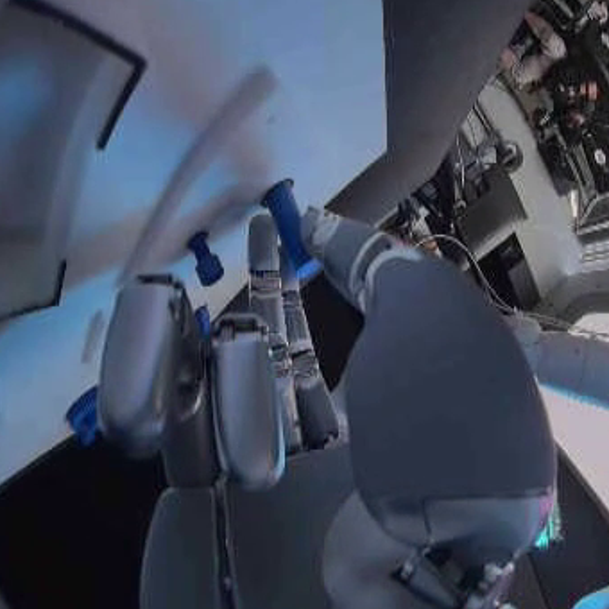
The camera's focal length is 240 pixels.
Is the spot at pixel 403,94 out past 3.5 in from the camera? Yep.
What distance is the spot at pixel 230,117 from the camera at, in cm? 7.6
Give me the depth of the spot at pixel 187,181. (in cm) 8.6
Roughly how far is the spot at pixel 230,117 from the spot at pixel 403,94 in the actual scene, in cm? 12.5
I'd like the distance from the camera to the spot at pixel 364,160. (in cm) 19.2
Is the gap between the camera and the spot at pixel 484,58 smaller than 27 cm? Yep.
